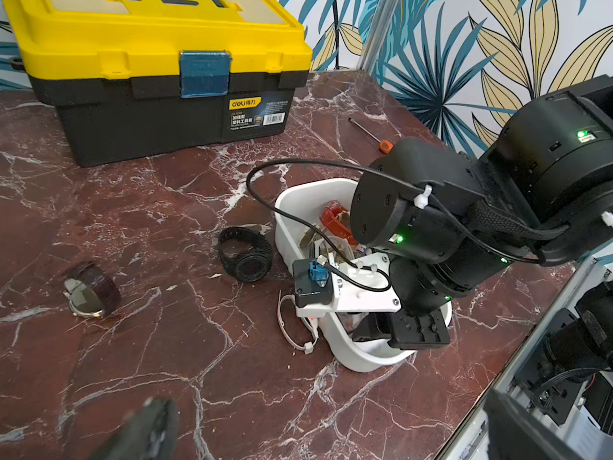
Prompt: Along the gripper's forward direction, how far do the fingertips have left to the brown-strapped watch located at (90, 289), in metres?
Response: 0.172 metres

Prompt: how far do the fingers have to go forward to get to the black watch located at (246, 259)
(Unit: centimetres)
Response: 25.9 centimetres

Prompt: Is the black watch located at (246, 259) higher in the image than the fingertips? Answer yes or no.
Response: yes

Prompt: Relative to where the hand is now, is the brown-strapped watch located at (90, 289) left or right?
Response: left

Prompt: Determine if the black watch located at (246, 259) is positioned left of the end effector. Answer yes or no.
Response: yes

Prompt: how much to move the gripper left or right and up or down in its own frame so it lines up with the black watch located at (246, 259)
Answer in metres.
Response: 0.099 metres left, 0.115 metres down

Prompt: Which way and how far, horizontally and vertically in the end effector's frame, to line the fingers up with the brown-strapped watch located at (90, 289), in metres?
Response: 0.215 metres left, 0.089 metres down

